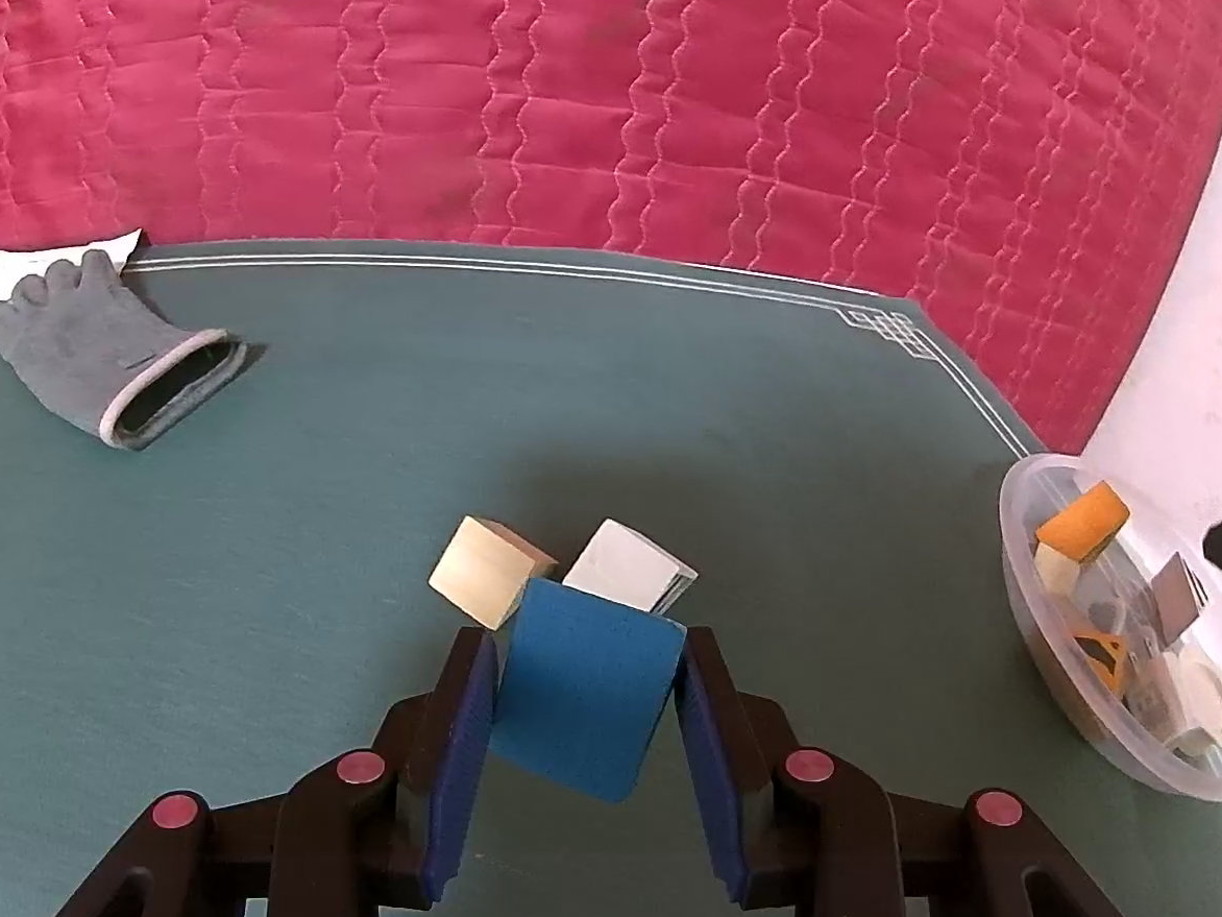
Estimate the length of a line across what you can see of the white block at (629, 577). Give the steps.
Physical size ≈ 3.3 cm
Edge pixels: (585, 547), (669, 605)
Apparent size = √((669 - 585)² + (605 - 547)²) = 102 px
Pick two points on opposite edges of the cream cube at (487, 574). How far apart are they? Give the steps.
Physical size ≈ 3.2 cm
Edge pixels: (463, 612), (516, 533)
Apparent size = √((516 - 463)² + (612 - 533)²) = 95 px
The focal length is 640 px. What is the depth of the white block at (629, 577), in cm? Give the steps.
Distance = focal length × physical size / apparent size = 640 × 3.3 / 102 = 20.7 cm
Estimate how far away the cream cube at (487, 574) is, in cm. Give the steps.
Distance = focal length × physical size / apparent size = 640 × 3.2 / 95 = 21.6 cm
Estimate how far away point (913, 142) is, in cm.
43.6
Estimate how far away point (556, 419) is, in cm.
29.5
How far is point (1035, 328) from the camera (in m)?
0.58
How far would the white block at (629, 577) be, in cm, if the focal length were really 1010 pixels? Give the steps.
Distance = focal length × physical size / apparent size = 1010 × 3.3 / 102 = 32.7 cm
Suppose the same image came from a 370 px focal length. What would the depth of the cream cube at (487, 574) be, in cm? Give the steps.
Distance = focal length × physical size / apparent size = 370 × 3.2 / 95 = 12.5 cm
